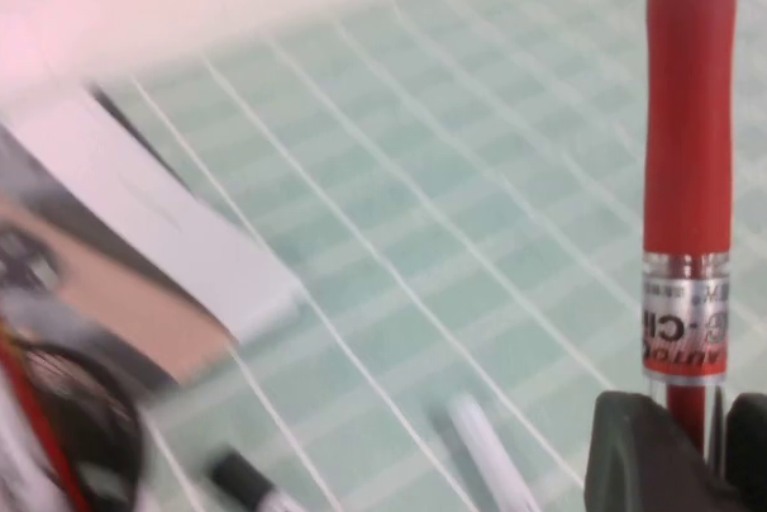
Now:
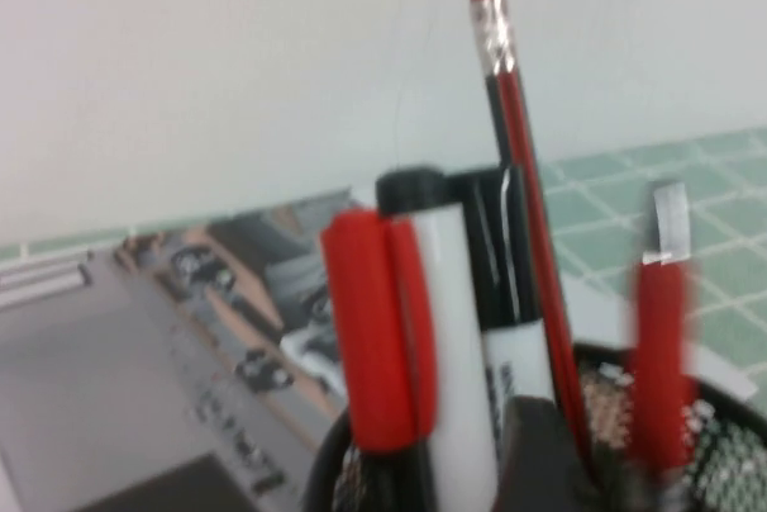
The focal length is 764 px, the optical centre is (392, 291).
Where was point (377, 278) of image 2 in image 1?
out of view
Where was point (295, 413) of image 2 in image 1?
out of view
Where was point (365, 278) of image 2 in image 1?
out of view
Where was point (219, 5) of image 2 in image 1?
out of view
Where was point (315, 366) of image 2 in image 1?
out of view
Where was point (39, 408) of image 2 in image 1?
out of view
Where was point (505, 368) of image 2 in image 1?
out of view
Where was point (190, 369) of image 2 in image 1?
out of view
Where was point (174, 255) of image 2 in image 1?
out of view
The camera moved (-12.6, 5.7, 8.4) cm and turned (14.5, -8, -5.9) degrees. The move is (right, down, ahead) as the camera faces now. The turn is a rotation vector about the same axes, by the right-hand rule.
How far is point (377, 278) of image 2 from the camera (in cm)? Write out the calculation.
In image 1: out of view, so can't triangulate
Estimated depth ≈ 12.1 cm
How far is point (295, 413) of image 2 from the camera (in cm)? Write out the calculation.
In image 1: out of view, so can't triangulate
Estimated depth ≈ 26.4 cm
